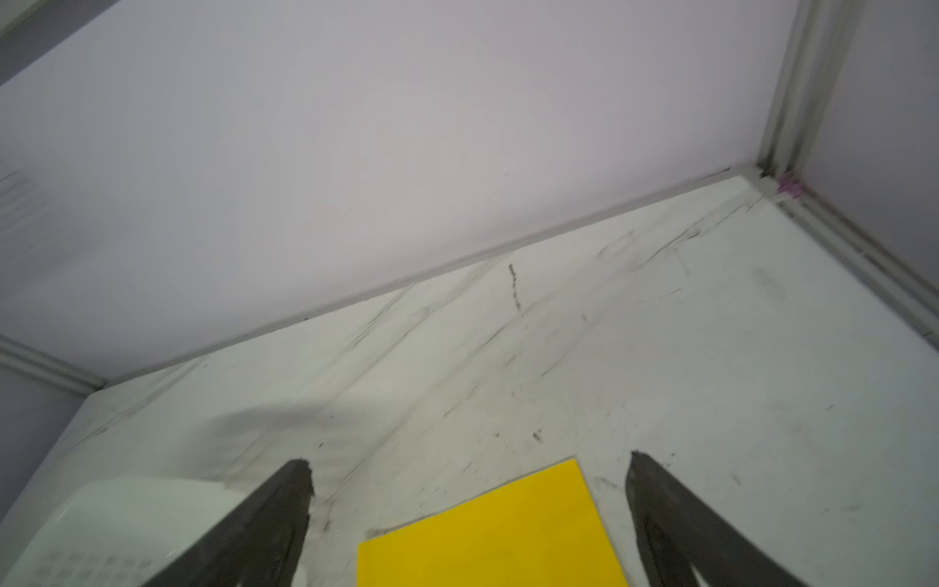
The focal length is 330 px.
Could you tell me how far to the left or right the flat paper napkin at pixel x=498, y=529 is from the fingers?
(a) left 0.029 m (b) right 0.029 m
(b) right 0.029 m
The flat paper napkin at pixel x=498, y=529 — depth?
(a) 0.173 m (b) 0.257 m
(b) 0.257 m
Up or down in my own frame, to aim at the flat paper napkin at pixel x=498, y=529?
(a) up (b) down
(b) down
